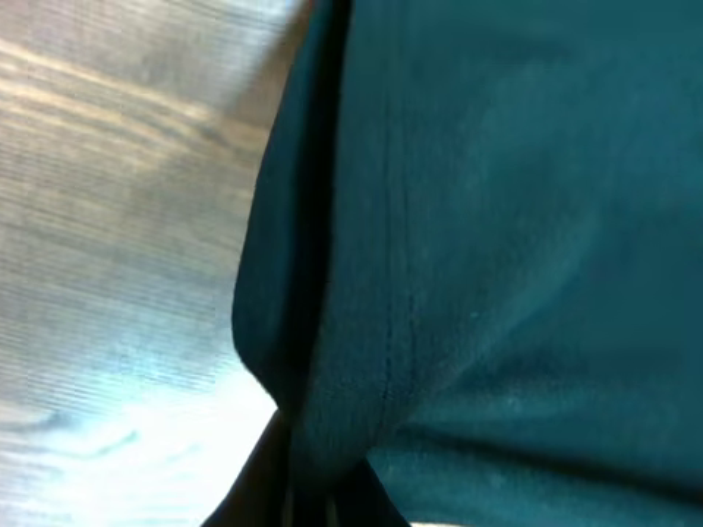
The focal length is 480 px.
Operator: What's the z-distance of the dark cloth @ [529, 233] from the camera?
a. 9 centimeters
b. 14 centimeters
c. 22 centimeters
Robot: c
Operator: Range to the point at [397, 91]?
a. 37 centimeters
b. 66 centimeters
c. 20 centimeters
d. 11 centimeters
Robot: c
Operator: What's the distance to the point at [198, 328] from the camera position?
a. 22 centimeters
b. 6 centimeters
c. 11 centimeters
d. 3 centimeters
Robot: a
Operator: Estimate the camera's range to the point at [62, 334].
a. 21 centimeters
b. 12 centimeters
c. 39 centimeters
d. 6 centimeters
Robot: a
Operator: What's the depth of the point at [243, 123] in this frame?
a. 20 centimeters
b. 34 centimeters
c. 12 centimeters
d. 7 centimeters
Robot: a
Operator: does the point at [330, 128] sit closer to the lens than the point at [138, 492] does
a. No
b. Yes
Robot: b
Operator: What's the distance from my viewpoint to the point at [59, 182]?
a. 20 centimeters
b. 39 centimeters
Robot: a
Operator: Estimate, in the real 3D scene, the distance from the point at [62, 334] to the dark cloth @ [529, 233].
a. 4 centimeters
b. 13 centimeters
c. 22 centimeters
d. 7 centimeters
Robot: c
